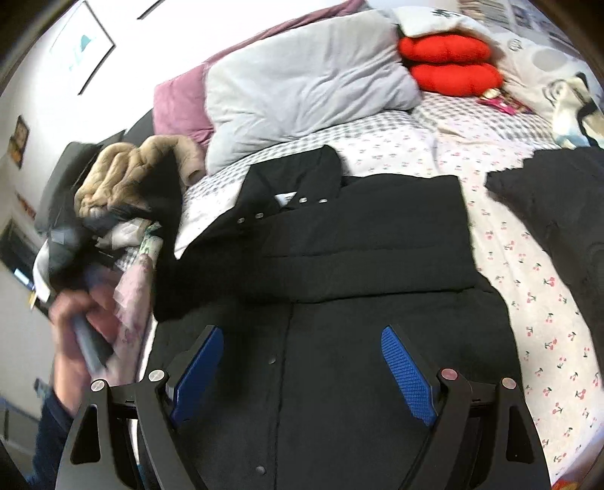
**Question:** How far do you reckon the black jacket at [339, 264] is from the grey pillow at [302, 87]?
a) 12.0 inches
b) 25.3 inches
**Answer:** b) 25.3 inches

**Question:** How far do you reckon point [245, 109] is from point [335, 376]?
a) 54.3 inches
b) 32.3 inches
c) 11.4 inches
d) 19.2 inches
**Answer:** b) 32.3 inches

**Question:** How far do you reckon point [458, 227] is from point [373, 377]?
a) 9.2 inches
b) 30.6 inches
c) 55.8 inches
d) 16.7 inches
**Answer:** a) 9.2 inches

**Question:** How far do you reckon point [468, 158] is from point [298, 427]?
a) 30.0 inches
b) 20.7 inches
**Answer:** b) 20.7 inches

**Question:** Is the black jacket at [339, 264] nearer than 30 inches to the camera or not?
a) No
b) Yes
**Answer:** b) Yes

